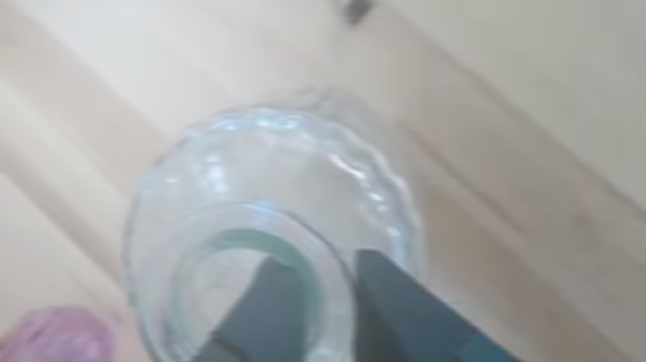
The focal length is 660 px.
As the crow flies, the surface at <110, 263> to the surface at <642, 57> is 11.9 in.
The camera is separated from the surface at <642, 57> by 7.9 in.
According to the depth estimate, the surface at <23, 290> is 15.6 in from the camera.
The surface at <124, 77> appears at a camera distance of 14.9 in.
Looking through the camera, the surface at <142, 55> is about 14.8 in away.
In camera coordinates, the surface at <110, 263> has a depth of 15.2 in.
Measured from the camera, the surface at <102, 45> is 15.0 in away.
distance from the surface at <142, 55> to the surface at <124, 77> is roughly 0.7 in
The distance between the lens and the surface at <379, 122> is 14.2 in.
